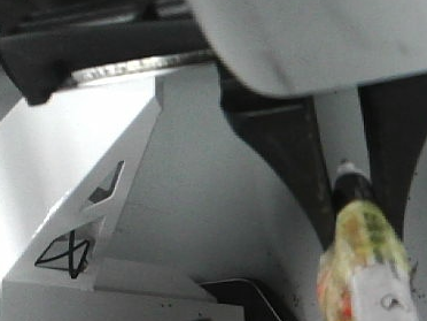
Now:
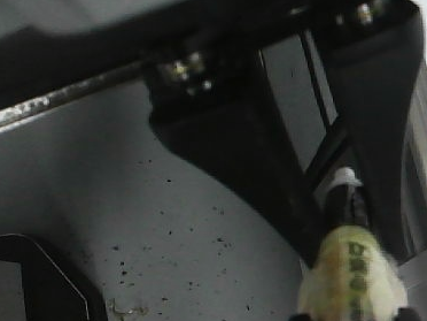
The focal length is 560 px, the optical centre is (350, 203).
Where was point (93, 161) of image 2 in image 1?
[304, 213]
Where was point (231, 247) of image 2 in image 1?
[424, 298]
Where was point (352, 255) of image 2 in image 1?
moved
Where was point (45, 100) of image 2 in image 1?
moved
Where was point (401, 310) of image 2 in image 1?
on the gripper
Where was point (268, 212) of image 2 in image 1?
moved
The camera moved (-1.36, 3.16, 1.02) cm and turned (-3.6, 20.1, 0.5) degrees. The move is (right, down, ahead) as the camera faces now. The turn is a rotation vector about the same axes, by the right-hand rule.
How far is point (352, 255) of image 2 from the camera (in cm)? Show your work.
Match in image 1: it moved, so can't triangulate
Estimated depth ≈ 13.1 cm
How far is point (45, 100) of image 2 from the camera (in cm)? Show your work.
Match in image 1: it moved, so can't triangulate
Estimated depth ≈ 11.9 cm
